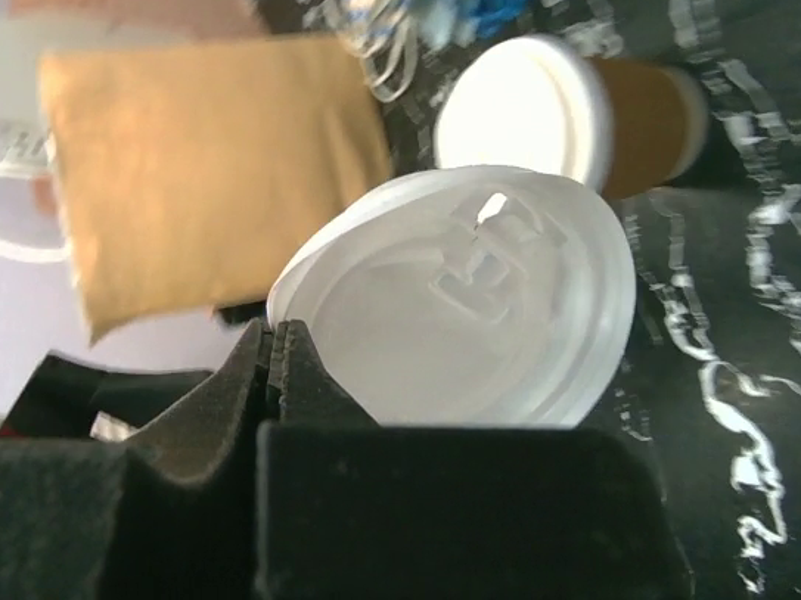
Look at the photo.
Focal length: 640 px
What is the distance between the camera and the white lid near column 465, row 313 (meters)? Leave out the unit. 0.165
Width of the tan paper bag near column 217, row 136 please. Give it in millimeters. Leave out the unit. 271
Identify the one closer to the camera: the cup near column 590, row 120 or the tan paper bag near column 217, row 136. cup
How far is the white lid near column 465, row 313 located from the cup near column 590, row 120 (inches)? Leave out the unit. 5.2
